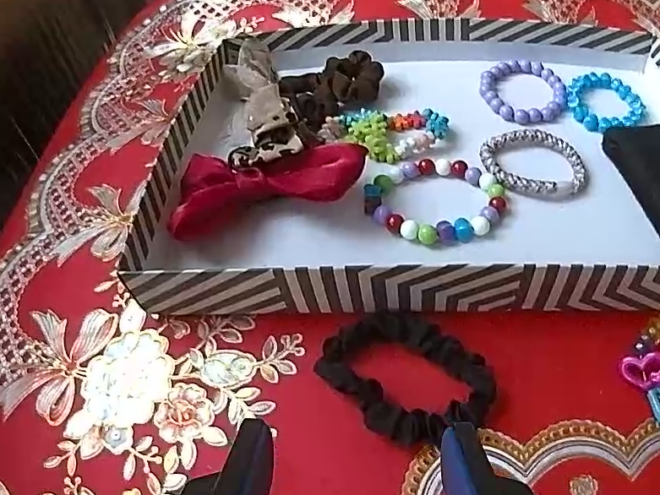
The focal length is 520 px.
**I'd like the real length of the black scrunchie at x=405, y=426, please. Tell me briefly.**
7.4 cm or so.

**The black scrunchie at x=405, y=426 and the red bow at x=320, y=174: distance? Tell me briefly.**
approx 12.7 cm

